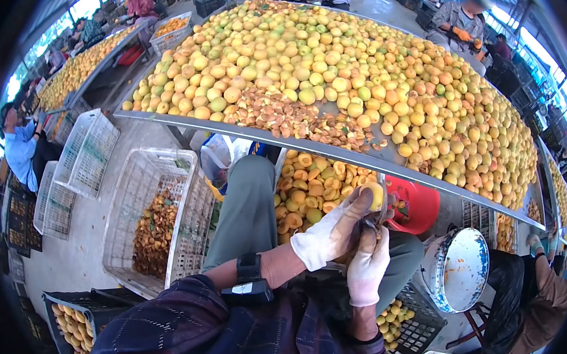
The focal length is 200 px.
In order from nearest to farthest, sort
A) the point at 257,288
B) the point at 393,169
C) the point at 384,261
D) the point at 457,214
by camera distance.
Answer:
the point at 257,288 → the point at 384,261 → the point at 393,169 → the point at 457,214

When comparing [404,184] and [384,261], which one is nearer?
[384,261]

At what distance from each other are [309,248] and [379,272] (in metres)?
0.116

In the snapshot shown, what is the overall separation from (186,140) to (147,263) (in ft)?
1.956

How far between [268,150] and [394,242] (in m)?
0.611

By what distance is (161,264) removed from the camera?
2.255 ft

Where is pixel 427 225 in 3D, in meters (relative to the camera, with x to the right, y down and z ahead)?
(0.606, 0.201, 0.663)

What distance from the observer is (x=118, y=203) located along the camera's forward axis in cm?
59.5

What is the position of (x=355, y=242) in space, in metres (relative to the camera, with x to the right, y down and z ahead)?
(0.117, 0.108, 0.300)

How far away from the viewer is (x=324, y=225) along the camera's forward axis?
27.7 centimetres

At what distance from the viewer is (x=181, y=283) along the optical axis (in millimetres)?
217

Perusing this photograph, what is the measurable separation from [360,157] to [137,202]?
895mm

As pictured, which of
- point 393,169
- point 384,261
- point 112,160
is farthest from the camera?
point 112,160

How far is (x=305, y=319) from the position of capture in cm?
22.8

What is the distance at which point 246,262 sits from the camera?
0.272 metres

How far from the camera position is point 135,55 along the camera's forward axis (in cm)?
131.8

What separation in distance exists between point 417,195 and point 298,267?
86.8 cm

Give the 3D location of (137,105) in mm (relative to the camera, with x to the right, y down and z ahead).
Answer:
(-528, -258, 541)

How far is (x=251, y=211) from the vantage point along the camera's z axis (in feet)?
1.348

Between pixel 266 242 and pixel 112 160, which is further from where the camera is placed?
pixel 112 160

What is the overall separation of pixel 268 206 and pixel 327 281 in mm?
259

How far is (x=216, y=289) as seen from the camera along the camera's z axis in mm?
248

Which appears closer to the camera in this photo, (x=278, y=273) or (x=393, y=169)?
(x=278, y=273)
